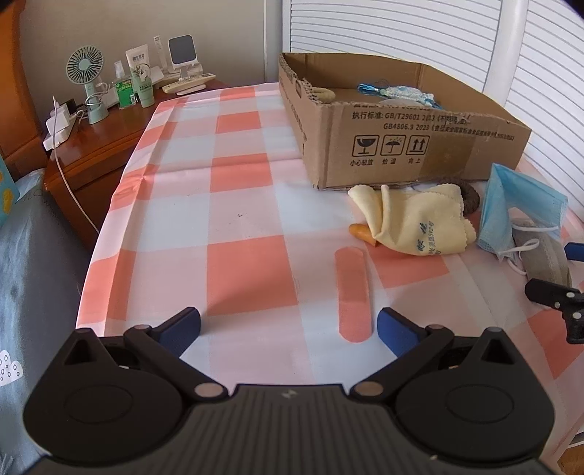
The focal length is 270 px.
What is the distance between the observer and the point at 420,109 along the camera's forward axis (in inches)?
6.64

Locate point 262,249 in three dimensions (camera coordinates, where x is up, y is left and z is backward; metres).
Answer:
(-0.002, 0.018, -0.188)

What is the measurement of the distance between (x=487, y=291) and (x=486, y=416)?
0.155 m

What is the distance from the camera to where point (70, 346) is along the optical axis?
0.215 feet

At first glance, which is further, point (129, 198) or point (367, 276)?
point (129, 198)

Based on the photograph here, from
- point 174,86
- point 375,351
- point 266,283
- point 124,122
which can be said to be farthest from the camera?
point 174,86

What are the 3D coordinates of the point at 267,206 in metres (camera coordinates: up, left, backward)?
(0.031, 0.017, -0.214)

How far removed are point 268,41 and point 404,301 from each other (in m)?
1.026

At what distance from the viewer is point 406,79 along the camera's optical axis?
1.211ft

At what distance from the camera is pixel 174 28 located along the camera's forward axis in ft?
1.978

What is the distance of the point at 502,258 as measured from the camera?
169 mm

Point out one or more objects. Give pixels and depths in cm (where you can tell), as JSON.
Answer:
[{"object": "beige ring", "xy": [323, 95]}, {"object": "checked table", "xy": [248, 270], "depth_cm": 17.7}, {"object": "adhesive plaster", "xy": [352, 292], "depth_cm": 16.5}, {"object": "cardboard box", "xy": [420, 146], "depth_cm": 19.6}]

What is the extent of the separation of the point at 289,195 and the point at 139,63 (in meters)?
0.549

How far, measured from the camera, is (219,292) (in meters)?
0.166

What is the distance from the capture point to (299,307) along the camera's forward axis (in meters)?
0.160

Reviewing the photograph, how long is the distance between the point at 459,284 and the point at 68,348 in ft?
0.720

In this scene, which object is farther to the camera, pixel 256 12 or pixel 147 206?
pixel 256 12

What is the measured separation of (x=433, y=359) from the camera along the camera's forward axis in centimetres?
7.1
